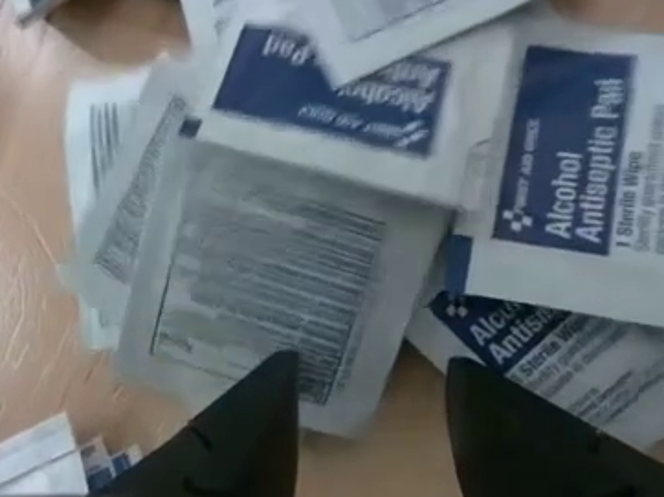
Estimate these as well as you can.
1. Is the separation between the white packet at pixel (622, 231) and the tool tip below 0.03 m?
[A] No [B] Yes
A
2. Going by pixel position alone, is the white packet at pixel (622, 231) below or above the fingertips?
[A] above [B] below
A
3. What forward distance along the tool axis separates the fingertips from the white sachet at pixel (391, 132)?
0.009 m.
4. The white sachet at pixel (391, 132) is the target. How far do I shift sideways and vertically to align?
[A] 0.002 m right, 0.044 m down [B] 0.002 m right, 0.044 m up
B
